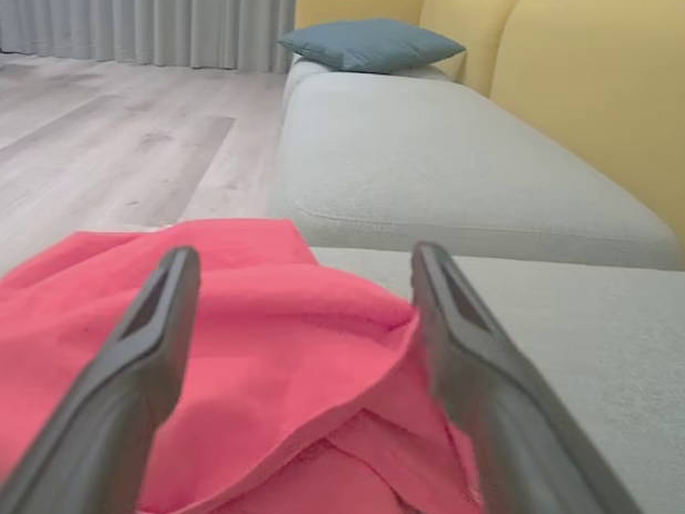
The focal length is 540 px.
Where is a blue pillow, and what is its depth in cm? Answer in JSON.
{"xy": [368, 47], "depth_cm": 172.7}
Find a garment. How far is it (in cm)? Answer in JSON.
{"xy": [314, 361], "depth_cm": 25.3}
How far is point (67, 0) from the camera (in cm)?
367.1
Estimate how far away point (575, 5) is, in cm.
119.7
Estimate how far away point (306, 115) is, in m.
1.171
